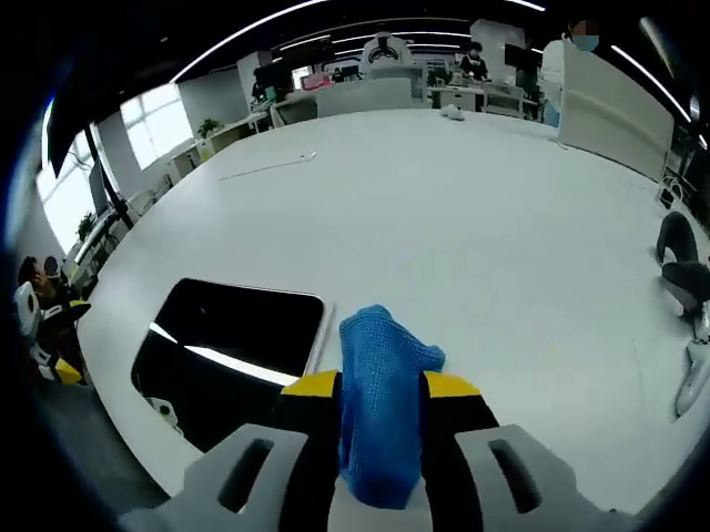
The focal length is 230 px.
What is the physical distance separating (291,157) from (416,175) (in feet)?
1.126

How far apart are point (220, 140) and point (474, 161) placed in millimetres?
4249

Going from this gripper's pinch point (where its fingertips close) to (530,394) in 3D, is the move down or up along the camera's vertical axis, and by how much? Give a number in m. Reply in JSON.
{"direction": "down", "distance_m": 0.027}

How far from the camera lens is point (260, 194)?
376 millimetres

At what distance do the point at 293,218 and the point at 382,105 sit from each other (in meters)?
0.935

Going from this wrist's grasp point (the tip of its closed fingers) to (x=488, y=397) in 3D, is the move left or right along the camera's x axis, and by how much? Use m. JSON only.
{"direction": "right", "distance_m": 0.065}

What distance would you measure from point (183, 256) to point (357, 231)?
280 mm

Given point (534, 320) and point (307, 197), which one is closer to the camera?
point (534, 320)

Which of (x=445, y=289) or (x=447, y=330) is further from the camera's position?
(x=445, y=289)

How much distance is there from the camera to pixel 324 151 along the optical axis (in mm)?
496

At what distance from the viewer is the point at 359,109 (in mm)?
921

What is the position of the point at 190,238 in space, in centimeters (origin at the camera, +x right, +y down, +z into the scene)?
(-30.9, -5.3, 31.8)

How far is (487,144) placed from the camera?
16.90 inches

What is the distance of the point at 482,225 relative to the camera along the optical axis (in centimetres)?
23.0

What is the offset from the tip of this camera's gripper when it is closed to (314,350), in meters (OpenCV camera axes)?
(-0.049, 0.002, 0.026)

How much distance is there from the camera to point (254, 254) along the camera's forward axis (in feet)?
0.819

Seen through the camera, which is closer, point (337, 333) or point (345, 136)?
point (337, 333)

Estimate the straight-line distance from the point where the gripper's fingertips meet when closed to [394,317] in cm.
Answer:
4.7

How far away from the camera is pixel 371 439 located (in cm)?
8.7

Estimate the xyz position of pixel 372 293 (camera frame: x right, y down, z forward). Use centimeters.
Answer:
(0.3, 1.9, 18.8)

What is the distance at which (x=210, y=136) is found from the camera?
2781 mm

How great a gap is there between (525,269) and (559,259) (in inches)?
2.07

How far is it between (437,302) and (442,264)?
0.137ft

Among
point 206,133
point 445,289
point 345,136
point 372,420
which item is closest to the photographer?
point 372,420

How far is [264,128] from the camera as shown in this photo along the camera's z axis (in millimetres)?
3158

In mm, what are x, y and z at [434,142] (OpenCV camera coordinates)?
(148, -283, 451)

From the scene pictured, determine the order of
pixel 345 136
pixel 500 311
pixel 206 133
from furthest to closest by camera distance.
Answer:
pixel 206 133 > pixel 345 136 > pixel 500 311
